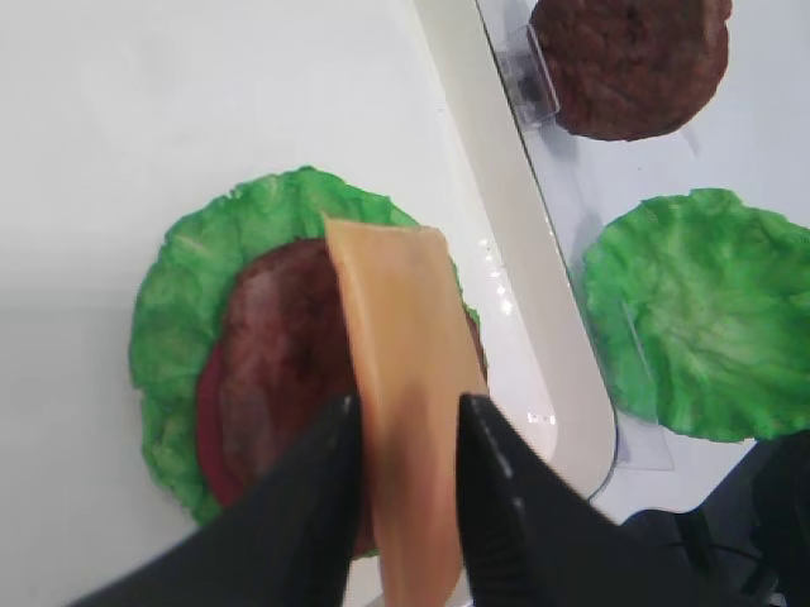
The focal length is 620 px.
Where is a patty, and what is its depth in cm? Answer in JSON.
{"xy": [637, 66], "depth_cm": 26.4}
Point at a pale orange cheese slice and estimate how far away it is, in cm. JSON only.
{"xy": [403, 411], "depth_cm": 12.0}
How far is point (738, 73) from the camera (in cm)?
46.4
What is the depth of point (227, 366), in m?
0.154
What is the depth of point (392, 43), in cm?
25.6
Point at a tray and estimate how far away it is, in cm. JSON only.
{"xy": [142, 106], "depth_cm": 19.1}
